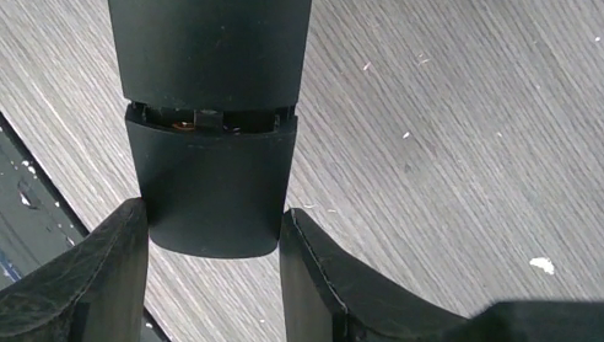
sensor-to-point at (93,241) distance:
104 millimetres
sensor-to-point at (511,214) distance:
245 millimetres
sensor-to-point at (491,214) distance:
246 millimetres
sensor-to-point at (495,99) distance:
229 millimetres
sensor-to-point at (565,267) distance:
249 millimetres
